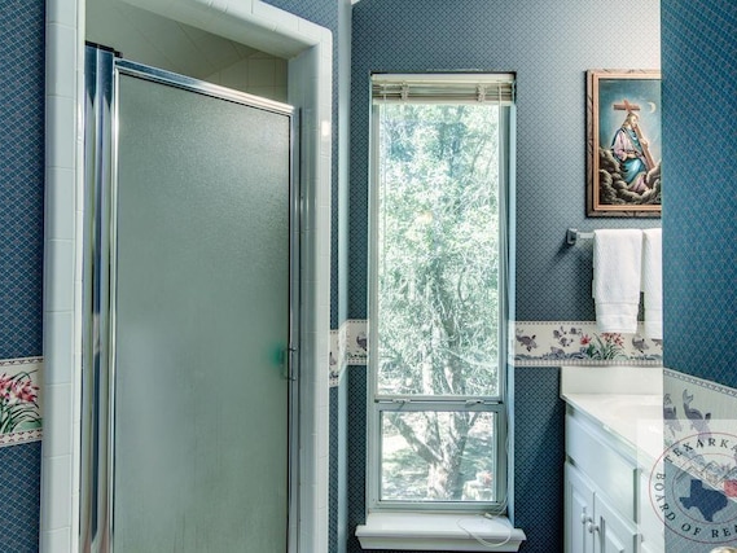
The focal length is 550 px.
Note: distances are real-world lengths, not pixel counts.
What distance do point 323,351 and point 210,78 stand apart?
1.34 m

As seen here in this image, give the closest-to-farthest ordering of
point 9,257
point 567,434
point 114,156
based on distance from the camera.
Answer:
point 9,257 → point 114,156 → point 567,434

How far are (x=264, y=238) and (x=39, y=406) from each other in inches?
29.1

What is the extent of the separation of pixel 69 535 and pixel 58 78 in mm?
954

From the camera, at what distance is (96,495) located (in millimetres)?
1271

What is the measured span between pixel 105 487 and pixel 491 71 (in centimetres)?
207

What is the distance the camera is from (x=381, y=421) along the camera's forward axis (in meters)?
2.47

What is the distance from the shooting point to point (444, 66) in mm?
2324

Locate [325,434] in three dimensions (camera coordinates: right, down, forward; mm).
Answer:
(-135, 502, 1732)

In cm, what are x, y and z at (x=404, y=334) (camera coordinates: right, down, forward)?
(16, 26, 245)

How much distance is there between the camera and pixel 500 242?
2428 millimetres

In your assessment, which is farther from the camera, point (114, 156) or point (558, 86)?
point (558, 86)

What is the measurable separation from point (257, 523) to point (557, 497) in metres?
1.34

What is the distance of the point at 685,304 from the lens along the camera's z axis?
3.51ft

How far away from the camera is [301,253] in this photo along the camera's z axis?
1.73 meters

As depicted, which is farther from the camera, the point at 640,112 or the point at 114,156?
the point at 640,112

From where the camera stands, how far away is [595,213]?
231 centimetres

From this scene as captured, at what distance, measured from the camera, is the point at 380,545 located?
7.52ft

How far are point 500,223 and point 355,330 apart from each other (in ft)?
2.63

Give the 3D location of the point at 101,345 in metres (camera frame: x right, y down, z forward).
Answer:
(-0.63, 0.16, 1.29)

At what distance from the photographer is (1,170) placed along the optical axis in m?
1.08

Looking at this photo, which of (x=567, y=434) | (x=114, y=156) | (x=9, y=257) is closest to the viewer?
(x=9, y=257)

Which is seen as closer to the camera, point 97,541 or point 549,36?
point 97,541
